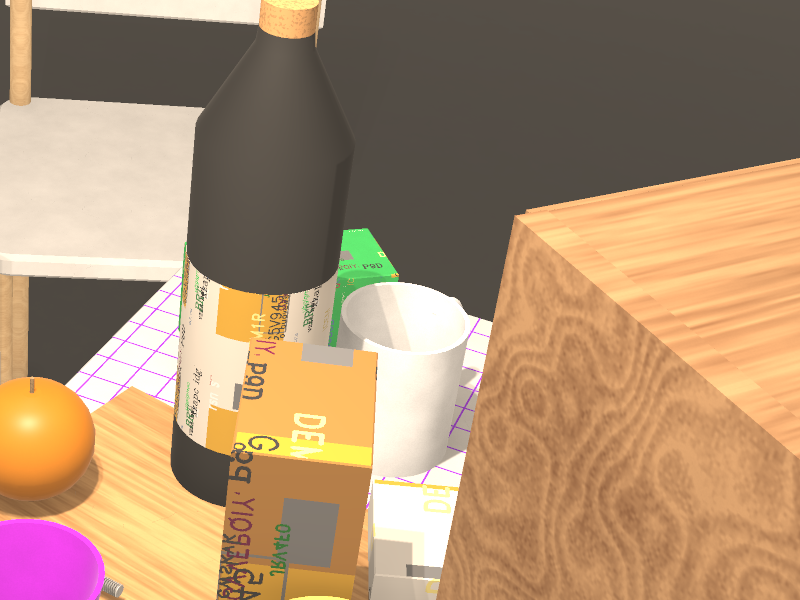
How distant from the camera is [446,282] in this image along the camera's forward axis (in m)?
2.751

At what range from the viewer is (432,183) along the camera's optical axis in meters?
3.057

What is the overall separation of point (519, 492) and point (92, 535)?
295 millimetres

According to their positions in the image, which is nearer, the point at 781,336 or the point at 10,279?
the point at 781,336

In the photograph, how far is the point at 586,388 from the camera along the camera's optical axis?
0.669 metres

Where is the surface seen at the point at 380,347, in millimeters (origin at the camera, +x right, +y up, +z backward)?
(-12, -29, -936)

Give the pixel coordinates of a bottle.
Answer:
(257, 231)

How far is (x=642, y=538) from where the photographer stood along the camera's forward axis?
2.147 ft

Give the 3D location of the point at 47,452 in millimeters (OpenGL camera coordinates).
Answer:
(-200, -87, -880)

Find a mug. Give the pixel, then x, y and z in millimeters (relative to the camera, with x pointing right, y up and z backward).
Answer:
(406, 376), at (4, -46, -943)

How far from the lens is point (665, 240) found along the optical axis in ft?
2.270

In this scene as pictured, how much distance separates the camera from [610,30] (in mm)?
3866

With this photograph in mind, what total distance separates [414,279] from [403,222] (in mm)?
199

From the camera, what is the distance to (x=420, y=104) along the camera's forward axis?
3353mm

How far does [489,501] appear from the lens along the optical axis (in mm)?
753

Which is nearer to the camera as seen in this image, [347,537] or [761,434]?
[761,434]

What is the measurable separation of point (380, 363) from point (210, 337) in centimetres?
11.5

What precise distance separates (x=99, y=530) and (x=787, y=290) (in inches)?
17.25

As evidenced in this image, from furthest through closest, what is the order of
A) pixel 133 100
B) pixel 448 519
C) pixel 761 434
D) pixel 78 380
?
pixel 133 100, pixel 78 380, pixel 448 519, pixel 761 434
